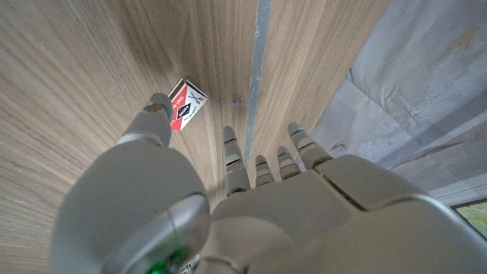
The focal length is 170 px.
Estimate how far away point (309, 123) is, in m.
0.478
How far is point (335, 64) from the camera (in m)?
0.329
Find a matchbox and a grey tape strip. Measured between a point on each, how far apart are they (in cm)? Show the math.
Matchbox: at (188, 98), depth ≈ 18.9 cm
Grey tape strip: at (262, 22), depth ≈ 18.6 cm
Offset in the image plane ≈ 11.3 cm
Depth offset = 18.9 - 18.6 = 0.3 cm
Straight-line distance = sqrt(offset in the image plane^2 + depth offset^2) = sqrt(11.3^2 + 0.3^2) = 11.3 cm
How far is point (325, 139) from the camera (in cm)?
50.2
